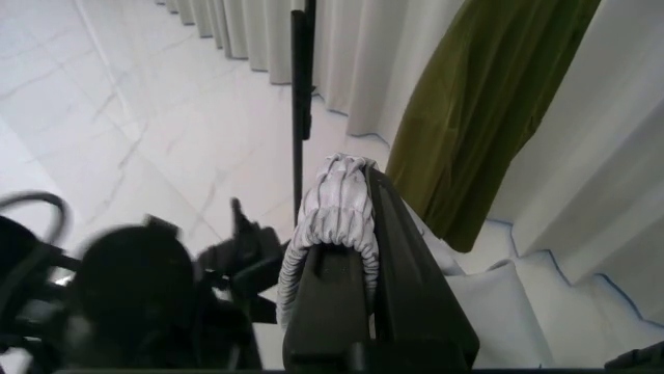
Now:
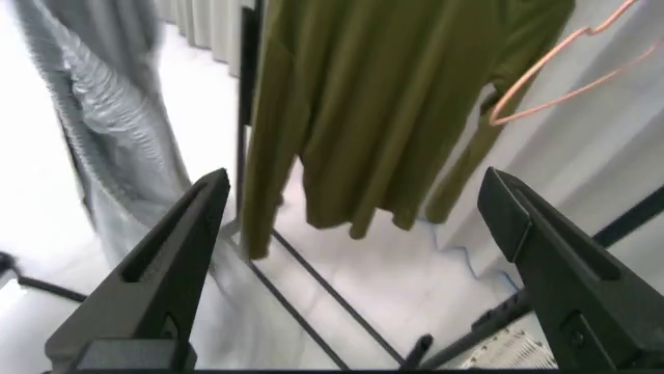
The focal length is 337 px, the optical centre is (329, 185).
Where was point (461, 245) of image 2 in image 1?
[545, 248]
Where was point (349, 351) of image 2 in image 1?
out of view
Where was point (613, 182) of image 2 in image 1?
out of view
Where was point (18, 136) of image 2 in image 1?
[78, 170]
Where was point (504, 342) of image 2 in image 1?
out of view
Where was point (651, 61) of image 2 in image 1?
out of view
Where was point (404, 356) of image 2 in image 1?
out of view
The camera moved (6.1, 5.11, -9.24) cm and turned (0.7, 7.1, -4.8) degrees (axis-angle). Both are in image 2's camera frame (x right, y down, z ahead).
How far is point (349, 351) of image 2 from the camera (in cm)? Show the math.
Match in image 1: out of view, so can't triangulate
Estimated depth ≈ 99.1 cm
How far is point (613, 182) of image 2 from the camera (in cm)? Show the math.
Match in image 1: out of view, so can't triangulate
Estimated depth ≈ 89.1 cm
